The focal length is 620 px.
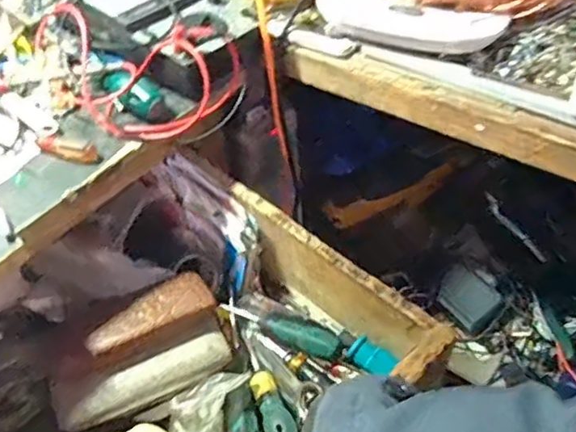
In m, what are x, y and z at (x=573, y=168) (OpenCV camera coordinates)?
(0.217, -0.036, 0.494)

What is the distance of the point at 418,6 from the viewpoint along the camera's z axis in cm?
55.7

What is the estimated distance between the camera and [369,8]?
0.567 metres

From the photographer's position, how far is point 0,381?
0.508 meters

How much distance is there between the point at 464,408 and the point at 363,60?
315 millimetres

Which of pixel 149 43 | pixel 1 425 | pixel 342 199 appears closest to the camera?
pixel 1 425

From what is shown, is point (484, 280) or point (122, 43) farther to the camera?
point (484, 280)

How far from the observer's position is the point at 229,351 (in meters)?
0.544

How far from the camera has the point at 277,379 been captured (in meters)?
0.568

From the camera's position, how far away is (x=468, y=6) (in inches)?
21.40

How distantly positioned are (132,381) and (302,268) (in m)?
0.182

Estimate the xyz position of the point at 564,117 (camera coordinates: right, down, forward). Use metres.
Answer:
(0.209, -0.075, 0.492)

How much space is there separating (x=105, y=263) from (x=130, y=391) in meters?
0.120

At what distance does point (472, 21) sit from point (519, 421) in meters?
0.328

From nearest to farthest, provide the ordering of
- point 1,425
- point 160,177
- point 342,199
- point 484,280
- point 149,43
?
point 1,425 → point 149,43 → point 160,177 → point 484,280 → point 342,199

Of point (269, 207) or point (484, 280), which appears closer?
point (269, 207)

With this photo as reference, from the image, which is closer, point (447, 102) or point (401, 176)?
point (447, 102)

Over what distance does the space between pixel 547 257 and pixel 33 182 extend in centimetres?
62.8

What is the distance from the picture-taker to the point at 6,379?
0.510m

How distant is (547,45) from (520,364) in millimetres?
410

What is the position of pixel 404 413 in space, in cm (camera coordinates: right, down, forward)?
(7.3, 12.5, 40.0)

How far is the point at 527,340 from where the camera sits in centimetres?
79.4

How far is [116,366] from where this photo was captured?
505 mm
